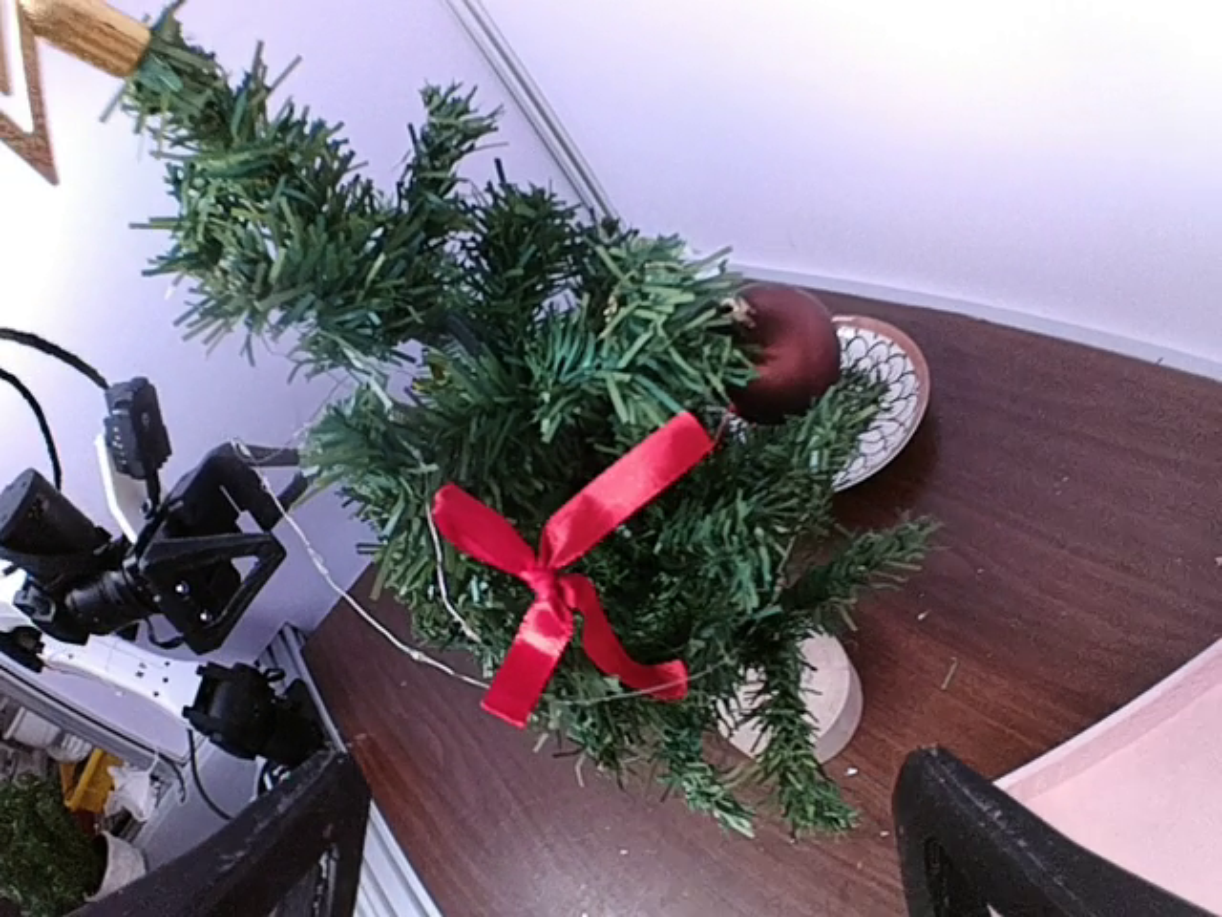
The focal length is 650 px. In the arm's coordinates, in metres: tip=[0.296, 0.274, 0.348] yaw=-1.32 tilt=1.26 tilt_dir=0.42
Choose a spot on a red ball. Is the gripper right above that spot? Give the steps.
Red ball: pixel (787, 329)
Spot straight below the gripper: (890, 903)
Offset right in the image ≈ 0.043 m (measured in the arm's xy plane; from this camera angle, the point appears left of the landing spot)
Offset up in the image ≈ 0.138 m
Image right, in the arm's axes = (cos(yaw), sin(yaw)) = (cos(-1.32), sin(-1.32)) = (0.248, -0.969)
Image up, in the arm's axes = (-sin(yaw), cos(yaw)) = (0.969, 0.248)
Move = offset right · image right + offset up · image up = 0.043 · (0.248, -0.969) + 0.138 · (0.969, 0.248) = (0.144, -0.007) m
Goal = tip + move = (0.296, 0.274) + (0.144, -0.007) = (0.440, 0.267) m
Distance to move = √(0.144² + (-0.007)²) = 0.144 m
Lined up (within 0.02 m)? 0.144 ≥ 0.02, so no
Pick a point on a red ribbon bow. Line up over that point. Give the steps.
Red ribbon bow: pixel (472, 526)
Spot straight below the gripper: (890, 903)
Offset right in the image ≈ -0.045 m
Offset up in the image ≈ 0.075 m
Image right, in the arm's axes = (cos(yaw), sin(yaw)) = (cos(-1.32), sin(-1.32)) = (0.248, -0.969)
Image up, in the arm's axes = (-sin(yaw), cos(yaw)) = (0.969, 0.248)
Move = offset right · image right + offset up · image up = -0.045 · (0.248, -0.969) + 0.075 · (0.969, 0.248) = (0.062, 0.062) m
Goal = tip + move = (0.296, 0.274) + (0.062, 0.062) = (0.358, 0.336) m
Distance to move = √(0.062² + 0.062²) = 0.088 m
Already lined up (within 0.02 m)? 0.088 ≥ 0.02, so no
